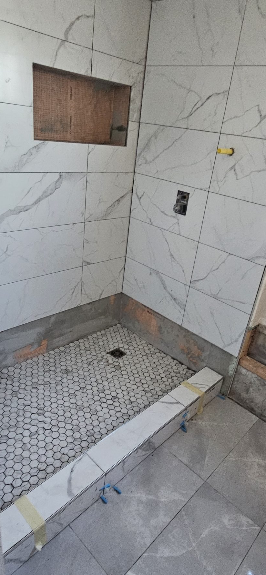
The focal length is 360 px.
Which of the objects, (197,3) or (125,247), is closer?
(197,3)

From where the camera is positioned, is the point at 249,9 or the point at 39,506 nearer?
the point at 39,506

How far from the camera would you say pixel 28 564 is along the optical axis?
1548 millimetres

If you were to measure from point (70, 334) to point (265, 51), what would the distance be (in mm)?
2256

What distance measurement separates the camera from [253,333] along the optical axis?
2.43 m

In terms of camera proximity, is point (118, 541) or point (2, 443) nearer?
point (118, 541)

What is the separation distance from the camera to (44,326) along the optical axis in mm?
2682

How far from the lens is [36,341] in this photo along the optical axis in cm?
268

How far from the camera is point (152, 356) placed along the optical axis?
2.89m

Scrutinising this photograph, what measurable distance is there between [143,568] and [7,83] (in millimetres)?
2416

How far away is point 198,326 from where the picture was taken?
2.63 meters

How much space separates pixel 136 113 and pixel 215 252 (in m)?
1.16

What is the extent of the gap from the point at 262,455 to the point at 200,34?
2.54 m

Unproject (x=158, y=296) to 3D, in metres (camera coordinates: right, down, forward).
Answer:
(0.21, 0.07, 2.87)

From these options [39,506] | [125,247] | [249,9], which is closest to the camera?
[39,506]

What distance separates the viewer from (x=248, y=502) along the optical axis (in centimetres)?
185

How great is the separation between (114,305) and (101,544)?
1851 millimetres

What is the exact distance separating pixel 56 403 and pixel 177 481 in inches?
34.6

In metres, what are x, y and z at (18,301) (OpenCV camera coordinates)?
(-0.76, 0.10, 2.43)

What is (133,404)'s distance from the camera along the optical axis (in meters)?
2.35

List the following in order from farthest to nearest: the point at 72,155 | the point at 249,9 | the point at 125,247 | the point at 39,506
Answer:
the point at 125,247
the point at 72,155
the point at 249,9
the point at 39,506

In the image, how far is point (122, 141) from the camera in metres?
2.63

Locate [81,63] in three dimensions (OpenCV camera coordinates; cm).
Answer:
(-30, -133, 219)
